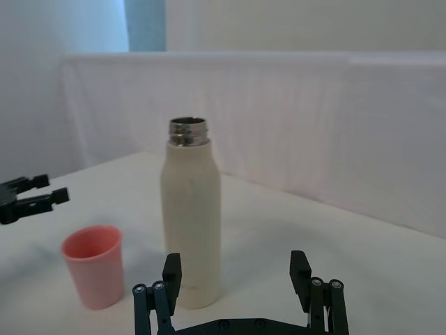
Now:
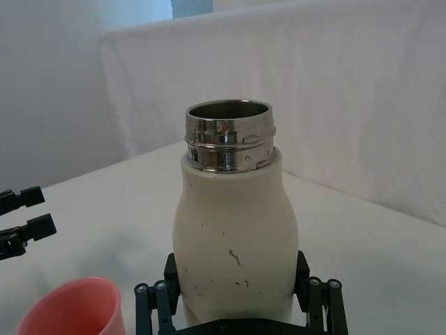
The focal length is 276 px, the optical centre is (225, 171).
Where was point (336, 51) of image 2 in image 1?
[254, 87]
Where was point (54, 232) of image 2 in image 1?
[68, 199]
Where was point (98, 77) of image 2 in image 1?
[59, 93]
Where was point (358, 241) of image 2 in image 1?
[270, 213]
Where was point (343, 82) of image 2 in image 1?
[259, 108]
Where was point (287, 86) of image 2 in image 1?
[223, 109]
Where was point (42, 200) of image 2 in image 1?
[48, 184]
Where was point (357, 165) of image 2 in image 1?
[272, 165]
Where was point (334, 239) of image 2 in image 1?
[255, 213]
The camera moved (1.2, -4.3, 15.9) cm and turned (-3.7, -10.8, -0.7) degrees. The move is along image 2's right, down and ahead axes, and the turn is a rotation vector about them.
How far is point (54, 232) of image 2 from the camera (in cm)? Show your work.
Match in image 1: (68, 199)
Lens distortion: small
Without the rotation = (68, 199) rotated by (3.7, 10.8, 0.7) degrees = (131, 178)
Disparity in x = 131 - 54 = 77 px
Pixels from centre = 131 - 225 = -94 px
Depth = (focal length · move right - pixels from centre · move ahead) / disparity = (276 · 1.2 - (-94) · 15.9) / 77 = (331.2 - (-1494.6)) / 77 = 1825.8 / 77 = 23.7 cm
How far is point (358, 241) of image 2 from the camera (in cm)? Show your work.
Match in image 1: (270, 213)
Lens distortion: small
Without the rotation = (270, 213) rotated by (3.7, 10.8, 0.7) degrees = (325, 197)
Disparity in y = 197 - 241 = -44 px
Pixels from centre = 197 - 171 = 26 px
Depth = (focal length · move down - pixels from centre · move ahead) / disparity = (276 · (-4.3) - 26 · 15.9) / (-44) = (-1186.8 - 413.4) / (-44) = -1600.2 / (-44) = 36.4 cm
